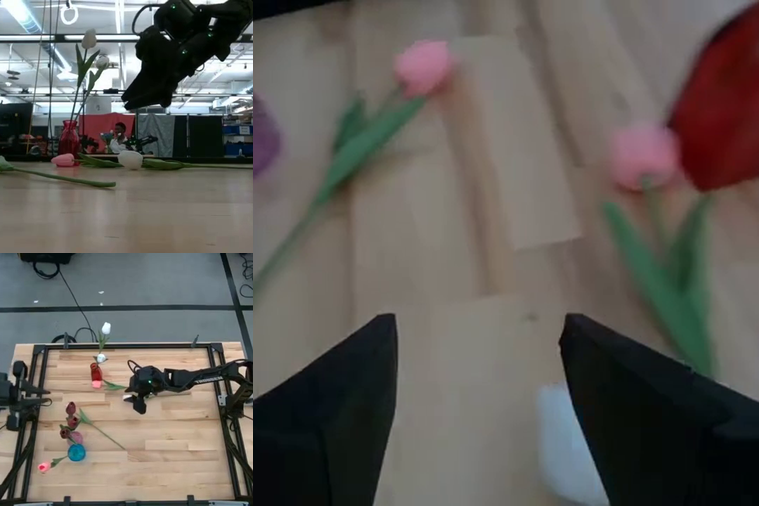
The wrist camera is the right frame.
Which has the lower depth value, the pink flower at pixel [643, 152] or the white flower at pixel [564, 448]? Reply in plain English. Between the pink flower at pixel [643, 152] and the white flower at pixel [564, 448], the one that comes first in depth is the white flower.
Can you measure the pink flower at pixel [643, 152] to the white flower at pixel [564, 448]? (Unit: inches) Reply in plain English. The distance from the pink flower at pixel [643, 152] to the white flower at pixel [564, 448] is 6.2 in.
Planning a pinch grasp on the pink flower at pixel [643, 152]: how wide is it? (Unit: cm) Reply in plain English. In reality, the pink flower at pixel [643, 152] is 3.6 cm wide.
